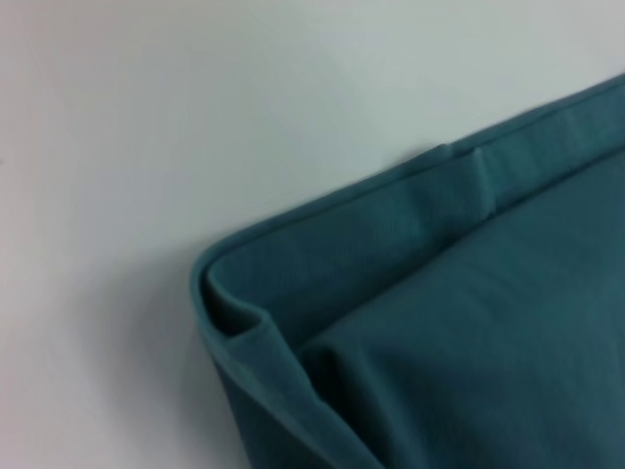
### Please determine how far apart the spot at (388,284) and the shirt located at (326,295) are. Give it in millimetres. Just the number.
26

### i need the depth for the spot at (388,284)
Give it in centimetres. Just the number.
23.6

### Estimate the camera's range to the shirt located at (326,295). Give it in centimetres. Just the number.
22.2

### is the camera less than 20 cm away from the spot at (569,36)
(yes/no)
No.

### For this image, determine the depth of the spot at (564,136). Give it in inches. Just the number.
12.3

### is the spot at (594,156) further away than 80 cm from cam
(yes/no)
No.

